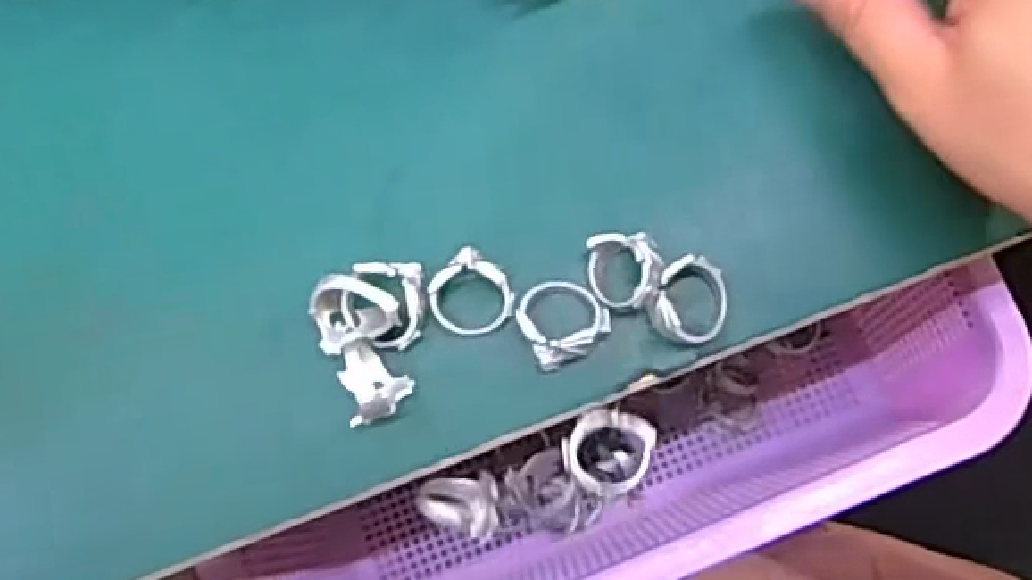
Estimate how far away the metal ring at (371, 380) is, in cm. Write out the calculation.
Endpoints: (366, 342), (366, 425)
Real size ≈ 2.4 cm
Size in pixels = 425 - 342 = 83 px
Focal length ≈ 1020 px
Depth = focal length × real size / size in pixels = 1020 × 2.4 / 83 = 29.5 cm
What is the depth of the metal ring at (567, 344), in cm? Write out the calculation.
Endpoints: (532, 351), (607, 309)
Real size ≈ 2.5 cm
Size in pixels = √((607 - 532)² + (351 - 309)²) = 86 px
Depth = focal length × real size / size in pixels = 1020 × 2.5 / 86 = 29.7 cm
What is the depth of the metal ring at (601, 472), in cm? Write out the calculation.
Endpoints: (562, 446), (656, 445)
Real size ≈ 2.8 cm
Size in pixels = √((656 - 562)² + (446 - 445)²) = 94 px
Depth = focal length × real size / size in pixels = 1020 × 2.8 / 94 = 30.4 cm
